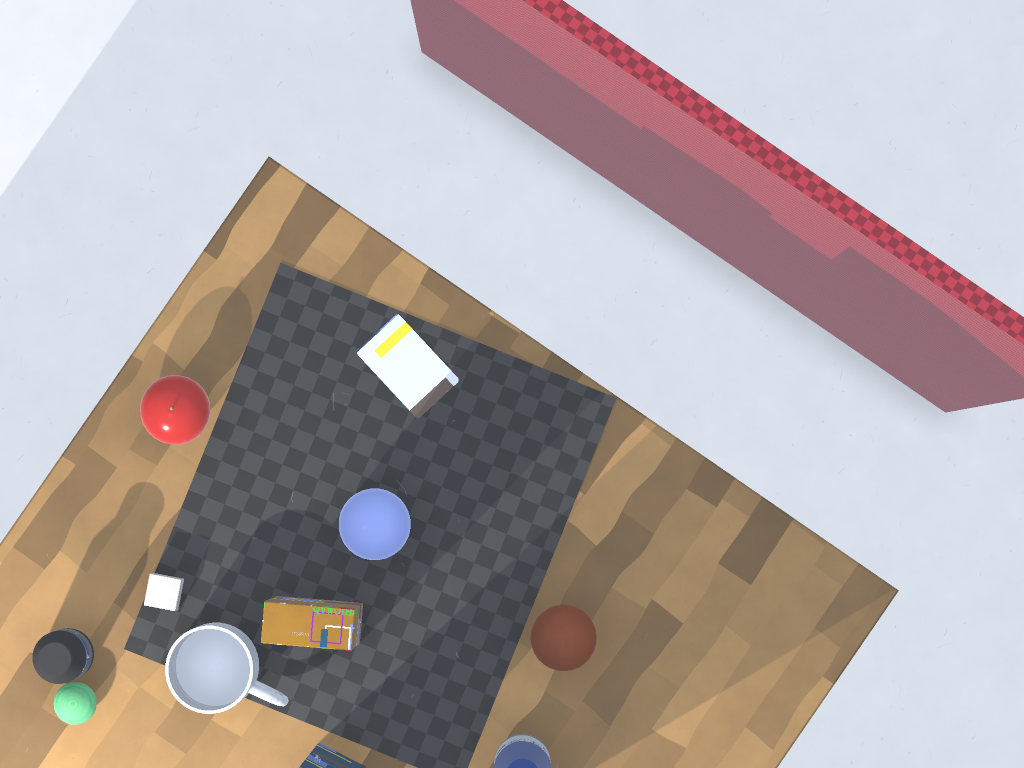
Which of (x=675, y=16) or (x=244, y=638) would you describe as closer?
(x=244, y=638)

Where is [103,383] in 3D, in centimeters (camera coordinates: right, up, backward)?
(-47.3, 0.1, -429.9)

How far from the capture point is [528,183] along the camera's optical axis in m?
4.30

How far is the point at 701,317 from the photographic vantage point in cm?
430.1

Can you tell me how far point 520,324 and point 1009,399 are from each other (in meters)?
0.76

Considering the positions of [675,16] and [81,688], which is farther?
[675,16]

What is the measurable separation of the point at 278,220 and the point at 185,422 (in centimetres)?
21.5

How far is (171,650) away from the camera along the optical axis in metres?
3.39

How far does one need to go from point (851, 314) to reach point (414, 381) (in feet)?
2.16

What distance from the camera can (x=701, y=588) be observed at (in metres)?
3.47

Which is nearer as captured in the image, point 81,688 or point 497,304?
point 81,688

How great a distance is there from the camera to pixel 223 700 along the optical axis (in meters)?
3.46

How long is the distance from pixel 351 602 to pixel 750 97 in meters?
1.09

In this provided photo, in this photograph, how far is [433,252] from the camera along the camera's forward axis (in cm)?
430.3

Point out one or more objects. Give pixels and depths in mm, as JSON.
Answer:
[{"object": "ball", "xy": [563, 637], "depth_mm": 3407}, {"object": "bottle", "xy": [63, 655], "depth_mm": 3365}]

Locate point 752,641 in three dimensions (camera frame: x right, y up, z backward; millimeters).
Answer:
(225, -241, -3469)

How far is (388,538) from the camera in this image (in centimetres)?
340.9

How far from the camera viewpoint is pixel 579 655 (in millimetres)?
3415
